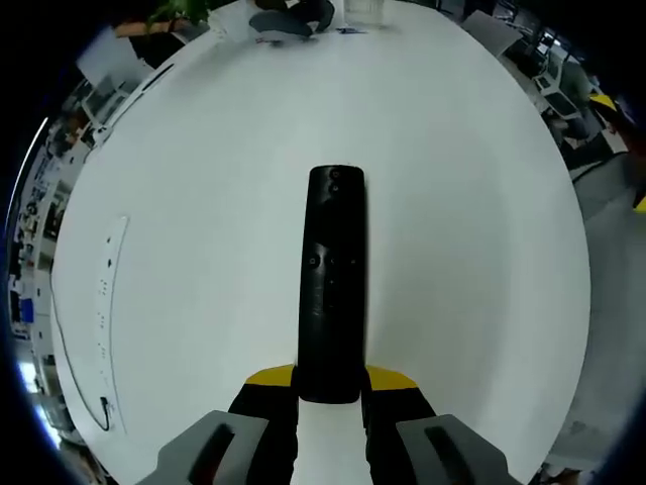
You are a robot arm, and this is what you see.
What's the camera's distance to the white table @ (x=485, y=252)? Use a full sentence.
The distance between the lens and the white table @ (x=485, y=252) is 13.4cm.

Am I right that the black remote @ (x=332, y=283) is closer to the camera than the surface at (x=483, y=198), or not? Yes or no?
yes

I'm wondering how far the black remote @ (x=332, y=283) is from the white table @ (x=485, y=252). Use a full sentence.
The segment joining the white table @ (x=485, y=252) and the black remote @ (x=332, y=283) has a length of 12.0cm.

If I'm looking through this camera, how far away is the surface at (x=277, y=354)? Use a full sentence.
In this image, the depth of the surface at (x=277, y=354) is roughly 12.7cm.

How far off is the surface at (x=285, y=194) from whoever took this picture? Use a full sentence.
The distance from the camera to the surface at (x=285, y=194) comes out to 14.9cm.

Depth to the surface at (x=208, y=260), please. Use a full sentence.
From the viewpoint of this photo, the surface at (x=208, y=260) is 14.2cm away.

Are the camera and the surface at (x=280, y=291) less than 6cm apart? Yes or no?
no

